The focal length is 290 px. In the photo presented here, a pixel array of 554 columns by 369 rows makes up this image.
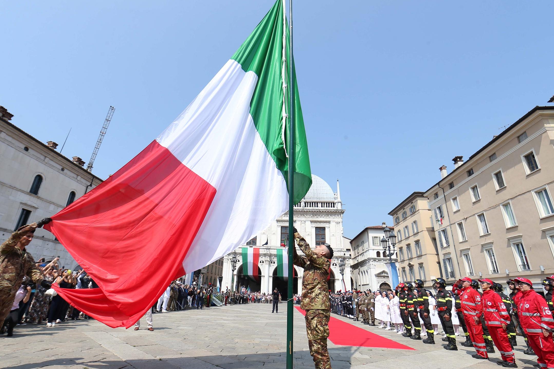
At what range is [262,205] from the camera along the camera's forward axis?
4073mm

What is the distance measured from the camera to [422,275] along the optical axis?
99.4ft

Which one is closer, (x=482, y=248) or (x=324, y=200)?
(x=482, y=248)

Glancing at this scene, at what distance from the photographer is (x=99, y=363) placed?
4.17 m

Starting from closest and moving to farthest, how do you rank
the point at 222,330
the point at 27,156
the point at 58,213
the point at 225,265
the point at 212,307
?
the point at 58,213
the point at 222,330
the point at 27,156
the point at 212,307
the point at 225,265

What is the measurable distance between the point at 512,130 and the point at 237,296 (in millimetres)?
28256

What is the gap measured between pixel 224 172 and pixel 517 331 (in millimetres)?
14487

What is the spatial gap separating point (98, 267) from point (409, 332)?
34.7ft

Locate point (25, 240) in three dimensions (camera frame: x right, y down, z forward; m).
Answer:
(-3.83, 0.85, 4.11)

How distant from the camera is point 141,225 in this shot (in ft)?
12.7

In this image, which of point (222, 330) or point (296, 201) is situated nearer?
point (296, 201)

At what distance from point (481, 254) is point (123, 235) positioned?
25.3 meters

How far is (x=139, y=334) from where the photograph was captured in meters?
7.06

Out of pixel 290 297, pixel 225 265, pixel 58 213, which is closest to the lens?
pixel 290 297

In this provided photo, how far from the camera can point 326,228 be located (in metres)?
41.3

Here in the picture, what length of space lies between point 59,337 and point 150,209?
4.84 meters

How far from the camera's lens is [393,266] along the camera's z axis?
1450 centimetres

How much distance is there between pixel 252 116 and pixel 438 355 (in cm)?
697

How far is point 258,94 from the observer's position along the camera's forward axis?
15.6 ft

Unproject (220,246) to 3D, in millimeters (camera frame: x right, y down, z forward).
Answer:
(-775, 833, 3844)

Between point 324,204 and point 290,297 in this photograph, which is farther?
point 324,204

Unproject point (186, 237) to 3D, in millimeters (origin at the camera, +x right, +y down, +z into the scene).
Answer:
(-1204, 702, 3711)

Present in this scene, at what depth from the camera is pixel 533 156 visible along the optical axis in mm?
18361
